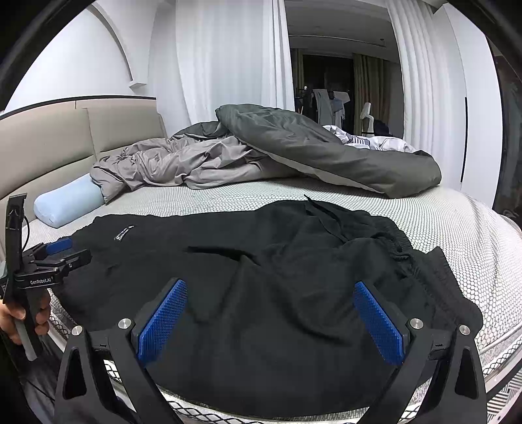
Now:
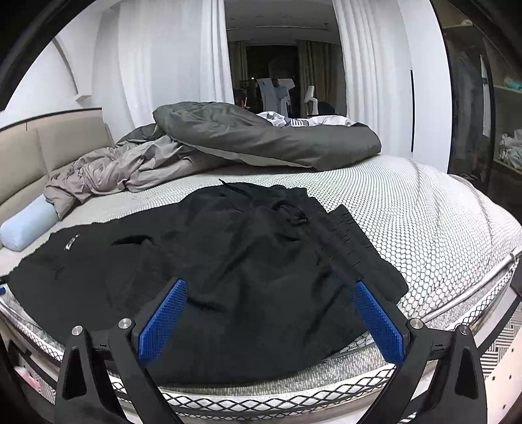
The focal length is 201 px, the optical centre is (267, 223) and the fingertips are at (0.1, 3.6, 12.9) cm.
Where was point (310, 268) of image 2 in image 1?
[420, 308]
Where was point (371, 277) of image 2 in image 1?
[459, 313]
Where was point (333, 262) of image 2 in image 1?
[436, 303]
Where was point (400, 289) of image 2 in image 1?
[477, 326]
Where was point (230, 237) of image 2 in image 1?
[346, 268]
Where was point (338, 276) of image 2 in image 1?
[441, 316]
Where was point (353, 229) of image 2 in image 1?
[447, 271]
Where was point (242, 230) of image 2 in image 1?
[361, 263]
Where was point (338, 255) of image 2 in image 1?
[439, 296]
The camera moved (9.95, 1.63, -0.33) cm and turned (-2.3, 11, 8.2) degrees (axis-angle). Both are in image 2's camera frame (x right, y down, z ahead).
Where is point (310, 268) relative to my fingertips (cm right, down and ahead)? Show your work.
Match in image 1: (420, 308)
Lens distortion: too large to triangulate
Depth by eye ≈ 18.2 cm
Right of the camera ≈ 4.1 cm
Down from the camera ≈ 4.3 cm
Offset = (right, down, depth) - fingertips = (4.1, 4.3, 18.2) - (0.1, 3.6, 12.9) = (4.0, 0.7, 5.3) cm
Would closing now pinch that exact spot? no
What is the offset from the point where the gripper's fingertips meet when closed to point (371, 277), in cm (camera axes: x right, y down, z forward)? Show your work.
Match in image 1: (459, 313)
Lens distortion: too large to triangulate
Depth by eye ≈ 16.3 cm
Right of the camera ≈ 9.6 cm
Down from the camera ≈ 5.0 cm
Offset = (right, down, depth) - fingertips = (9.6, 5.0, 16.3) - (0.1, 3.6, 12.9) = (9.5, 1.4, 3.4) cm
Would closing now pinch that exact spot? no
